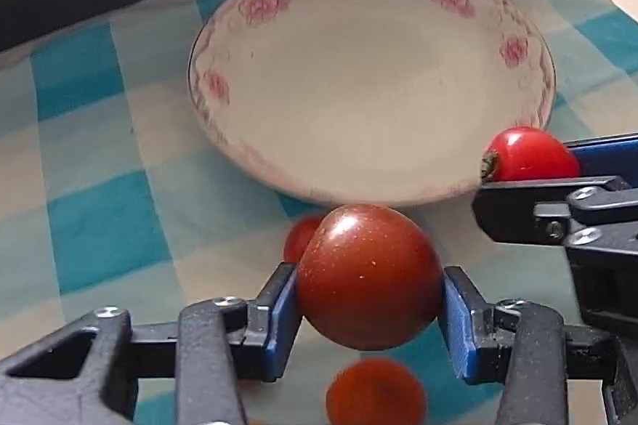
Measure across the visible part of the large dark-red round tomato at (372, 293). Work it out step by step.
Physical size ≈ 4.0 cm
Opposite edges: (346, 206), (389, 348)
Size in the image = sqrt((389 - 346)^2 + (348 - 206)^2) = 148 px
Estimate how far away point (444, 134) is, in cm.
27.1
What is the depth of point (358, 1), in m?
0.326
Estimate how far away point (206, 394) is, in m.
0.068
